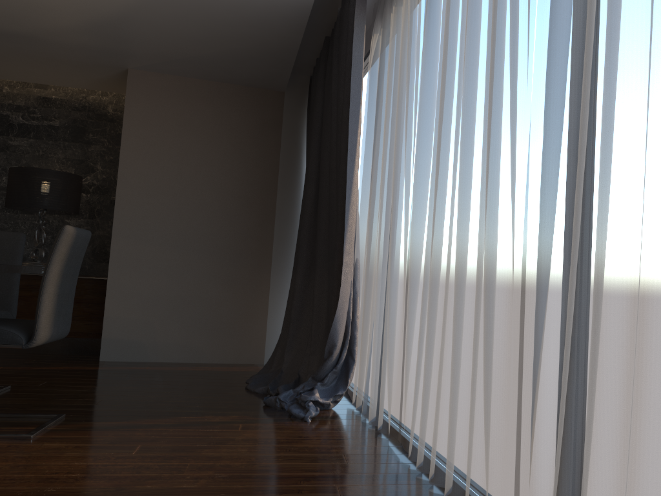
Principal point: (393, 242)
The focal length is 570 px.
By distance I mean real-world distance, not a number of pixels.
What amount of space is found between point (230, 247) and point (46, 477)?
3098 mm

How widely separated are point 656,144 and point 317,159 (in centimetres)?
336

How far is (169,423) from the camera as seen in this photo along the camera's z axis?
2.92 metres

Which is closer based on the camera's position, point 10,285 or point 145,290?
point 10,285

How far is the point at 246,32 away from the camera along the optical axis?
404 cm

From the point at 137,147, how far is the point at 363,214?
8.04 ft

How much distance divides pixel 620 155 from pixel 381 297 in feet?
6.45

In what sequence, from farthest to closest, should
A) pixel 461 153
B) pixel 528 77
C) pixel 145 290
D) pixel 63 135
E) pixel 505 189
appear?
pixel 63 135 > pixel 145 290 > pixel 461 153 > pixel 505 189 > pixel 528 77

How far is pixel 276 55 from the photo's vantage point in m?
4.42

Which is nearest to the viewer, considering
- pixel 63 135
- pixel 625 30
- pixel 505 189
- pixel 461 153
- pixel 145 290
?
pixel 625 30

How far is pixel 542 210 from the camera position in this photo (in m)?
1.56

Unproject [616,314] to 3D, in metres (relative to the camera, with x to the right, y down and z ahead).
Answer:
(0.52, 0.17, 1.31)

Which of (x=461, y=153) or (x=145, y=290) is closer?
(x=461, y=153)

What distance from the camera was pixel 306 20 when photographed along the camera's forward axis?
12.5 feet

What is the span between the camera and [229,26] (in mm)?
3957

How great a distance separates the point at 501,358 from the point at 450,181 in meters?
0.84

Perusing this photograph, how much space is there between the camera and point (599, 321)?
4.34ft

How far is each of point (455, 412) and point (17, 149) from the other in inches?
215

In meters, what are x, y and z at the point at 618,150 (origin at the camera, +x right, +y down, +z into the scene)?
(0.53, -0.21, 1.33)

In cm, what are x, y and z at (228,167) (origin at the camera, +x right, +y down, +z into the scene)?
(-147, -67, 510)

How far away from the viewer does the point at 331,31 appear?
14.3 ft

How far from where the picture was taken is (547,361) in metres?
1.54

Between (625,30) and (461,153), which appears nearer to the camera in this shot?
(625,30)
